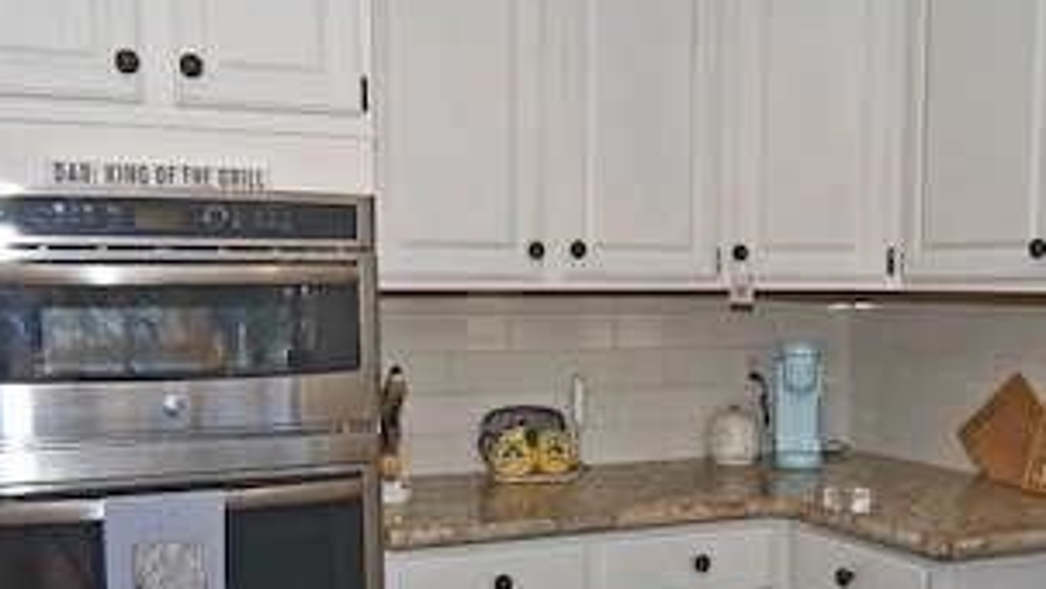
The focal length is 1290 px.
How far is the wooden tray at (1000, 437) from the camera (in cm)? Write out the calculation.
Edge pixels: (1019, 373), (986, 480)
Actual size ≈ 28.2 cm
Size in the image = √((1019 − 986)² + (480 − 373)²) = 112 px
Depth = focal length × actual size / size in the image = 1290 × 28.2 / 112 = 324.8 cm
